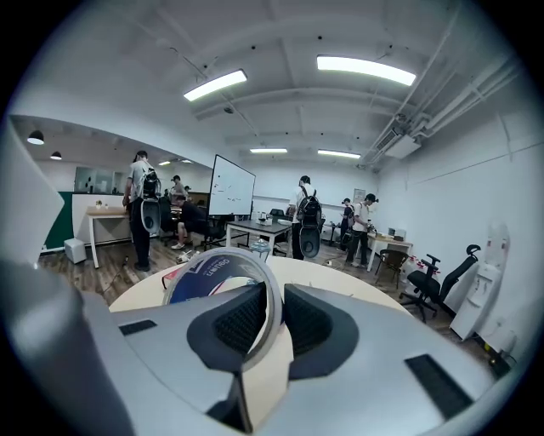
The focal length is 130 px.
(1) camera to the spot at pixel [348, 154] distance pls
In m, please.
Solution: roughly 3.166 metres
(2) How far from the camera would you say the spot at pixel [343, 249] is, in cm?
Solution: roughly 382.8 centimetres
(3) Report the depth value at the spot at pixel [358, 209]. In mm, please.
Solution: roughly 2593 millimetres
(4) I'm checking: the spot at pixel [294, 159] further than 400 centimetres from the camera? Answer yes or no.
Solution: yes
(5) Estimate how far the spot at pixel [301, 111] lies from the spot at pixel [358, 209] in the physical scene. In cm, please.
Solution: roughly 269.1 centimetres
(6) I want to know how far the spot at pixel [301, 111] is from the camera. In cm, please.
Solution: roughly 256.5 centimetres
